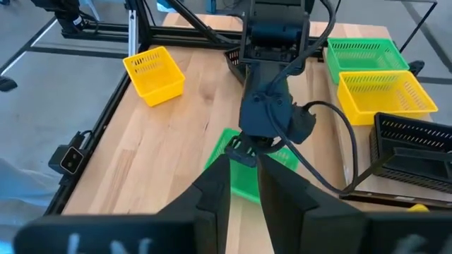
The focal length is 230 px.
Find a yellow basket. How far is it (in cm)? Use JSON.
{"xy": [157, 77], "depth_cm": 63.6}
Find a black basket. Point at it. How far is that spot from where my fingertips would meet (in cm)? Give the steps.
Where the fingertips would meet: pixel (246, 164), depth ≈ 10.9 cm
Black basket: pixel (417, 140), depth ≈ 42.6 cm
Forward = object depth − fingertip depth = 42.6 − 10.9 = 31.7 cm
Right of the fingertips ≈ 35.2 cm
Down from the fingertips ≈ 1.0 cm
Total distance = √(forward² + right² + down²) = √(31.7² + 35.2² + 1.0²) = 47.4 cm
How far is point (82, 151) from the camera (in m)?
0.485
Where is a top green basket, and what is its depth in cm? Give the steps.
Pixel: (357, 53)
Edge pixels: (327, 62), (396, 48)
Apparent size = √((396 − 327)² + (62 − 48)²) = 70 px
Real size ≈ 15.7 cm
Depth = focal length × real size / apparent size = 230 × 15.7 / 70 = 51.6 cm
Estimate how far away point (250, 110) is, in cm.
27.3
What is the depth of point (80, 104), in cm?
175.7
